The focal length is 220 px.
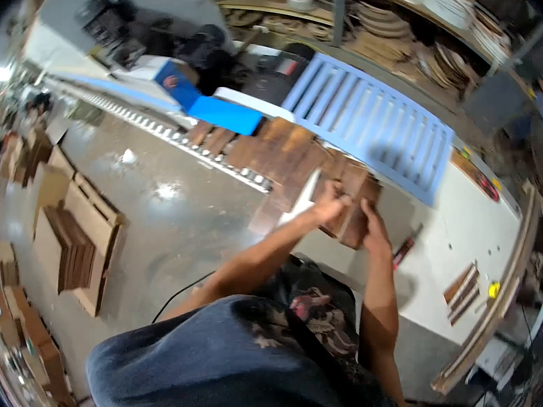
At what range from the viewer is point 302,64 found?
729 mm

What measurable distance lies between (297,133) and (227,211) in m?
1.042

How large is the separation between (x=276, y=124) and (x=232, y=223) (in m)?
1.017

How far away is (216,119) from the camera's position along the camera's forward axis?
604mm

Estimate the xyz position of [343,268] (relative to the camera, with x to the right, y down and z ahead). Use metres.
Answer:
(0.224, 0.200, 0.619)

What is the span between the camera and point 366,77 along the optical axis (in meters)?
0.636

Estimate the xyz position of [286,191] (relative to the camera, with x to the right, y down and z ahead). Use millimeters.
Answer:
(44, -35, 616)

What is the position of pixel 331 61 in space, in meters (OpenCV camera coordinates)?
(0.217, -0.522, 0.642)

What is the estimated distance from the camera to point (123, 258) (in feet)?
5.067

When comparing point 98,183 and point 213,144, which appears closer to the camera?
point 213,144

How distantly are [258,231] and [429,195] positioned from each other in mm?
598

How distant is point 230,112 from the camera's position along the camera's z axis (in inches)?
23.33

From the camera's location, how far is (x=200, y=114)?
62.4 cm

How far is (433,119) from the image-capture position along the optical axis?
576 millimetres

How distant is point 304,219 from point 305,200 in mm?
196

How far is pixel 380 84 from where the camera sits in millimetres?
636

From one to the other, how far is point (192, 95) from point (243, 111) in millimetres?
202

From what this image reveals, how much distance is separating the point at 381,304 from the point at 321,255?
0.261 m

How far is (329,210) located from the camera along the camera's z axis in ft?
1.517
